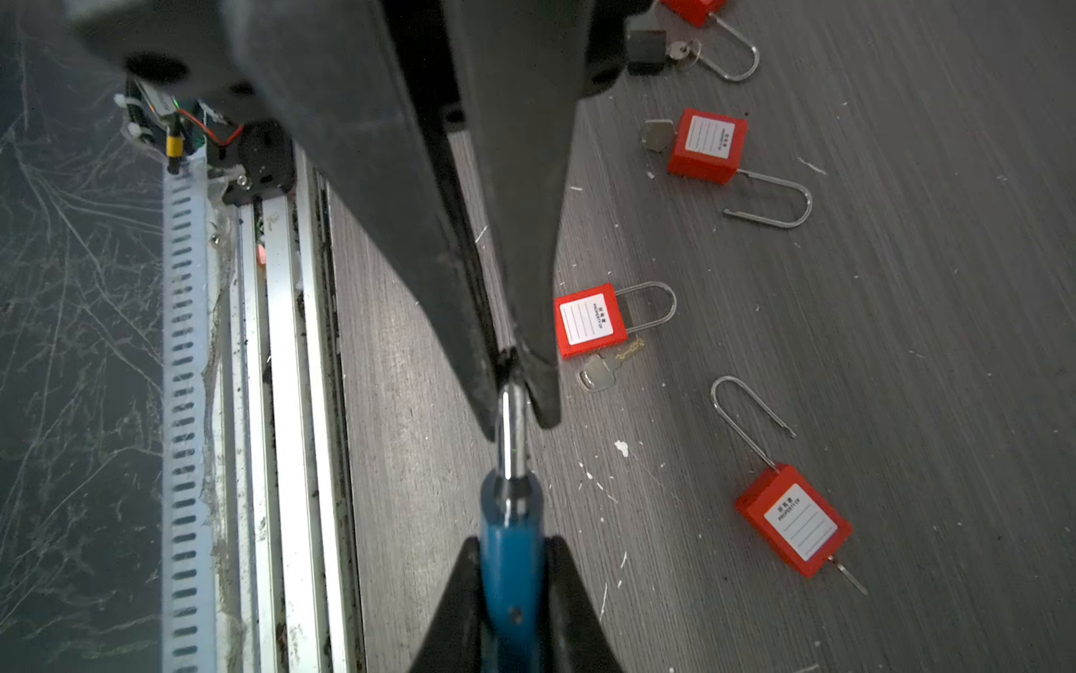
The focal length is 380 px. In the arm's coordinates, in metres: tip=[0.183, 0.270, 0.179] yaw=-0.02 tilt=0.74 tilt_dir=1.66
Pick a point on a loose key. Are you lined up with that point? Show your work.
Loose key: at (600, 372)
Where the gripper would land if lowered straight down: (534, 488)
Offset right in the picture ≈ 0.048 m
Offset up in the picture ≈ 0.072 m
Picture right, in the arm's axes = (cos(yaw), sin(yaw)) = (cos(-0.02), sin(-0.02)) = (1.000, -0.020)
Picture up, in the arm's axes = (-sin(yaw), cos(yaw)) = (0.020, 1.000)
Move = offset right · picture right + offset up · picture up = 0.048 · (1.000, -0.020) + 0.072 · (0.020, 1.000) = (0.049, 0.071) m
New position = tip + move = (0.183, 0.270) + (0.049, 0.071) = (0.232, 0.341) m
Length of the move = √(0.049² + 0.071²) = 0.086 m
Lined up (within 0.02 m)? 0.086 ≥ 0.02, so no
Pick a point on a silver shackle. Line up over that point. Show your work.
Silver shackle: at (511, 425)
Where the gripper would land if lowered straight down: (534, 488)
Offset right in the picture ≈ 0.003 m
Offset up in the picture ≈ 0.028 m
Picture right, in the arm's axes = (cos(yaw), sin(yaw)) = (cos(-0.02), sin(-0.02)) = (1.000, -0.020)
Picture up, in the arm's axes = (-sin(yaw), cos(yaw)) = (0.020, 1.000)
Move = offset right · picture right + offset up · picture up = 0.003 · (1.000, -0.020) + 0.028 · (0.020, 1.000) = (0.004, 0.028) m
New position = tip + move = (0.183, 0.270) + (0.004, 0.028) = (0.187, 0.298) m
Length of the move = √(0.004² + 0.028²) = 0.028 m
Lined up to begin with (within 0.02 m)? 0.028 ≥ 0.02, so no
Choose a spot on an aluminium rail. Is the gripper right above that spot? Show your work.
Aluminium rail: at (279, 349)
Where the gripper would land if lowered straight down: (534, 488)
Offset right in the picture ≈ -0.195 m
Offset up in the picture ≈ 0.094 m
Picture right, in the arm's axes = (cos(yaw), sin(yaw)) = (cos(-0.02), sin(-0.02)) = (1.000, -0.020)
Picture up, in the arm's axes = (-sin(yaw), cos(yaw)) = (0.020, 1.000)
Move = offset right · picture right + offset up · picture up = -0.195 · (1.000, -0.020) + 0.094 · (0.020, 1.000) = (-0.193, 0.098) m
New position = tip + move = (0.183, 0.270) + (-0.193, 0.098) = (-0.010, 0.368) m
Length of the move = √((-0.193)² + 0.098²) = 0.216 m
Lined up (within 0.02 m)? 0.216 ≥ 0.02, so no
